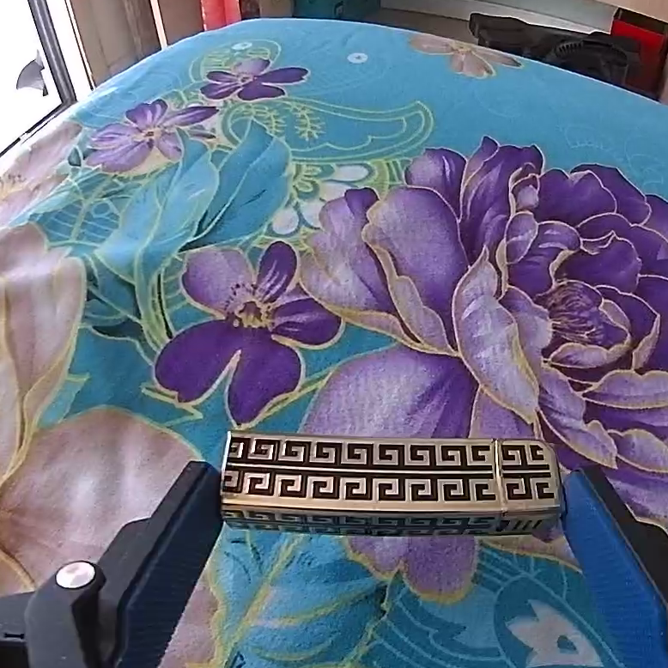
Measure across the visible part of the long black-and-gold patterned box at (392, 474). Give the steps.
Real size: about 2.2 cm
Opposite edges: (391, 535), (393, 438)
Size in the image = sqrt((393 - 391)^2 + (535 - 438)^2) = 97 px
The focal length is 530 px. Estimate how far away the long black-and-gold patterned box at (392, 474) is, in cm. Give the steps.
Distance from the camera = focal length * real size / size in the image = 530 * 2.2 / 97 = 12.0 cm
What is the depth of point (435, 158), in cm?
24.7
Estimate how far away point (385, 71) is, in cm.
30.4
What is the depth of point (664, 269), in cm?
20.7
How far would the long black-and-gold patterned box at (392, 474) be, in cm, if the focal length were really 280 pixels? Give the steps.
Distance from the camera = focal length * real size / size in the image = 280 * 2.2 / 97 = 6.4 cm
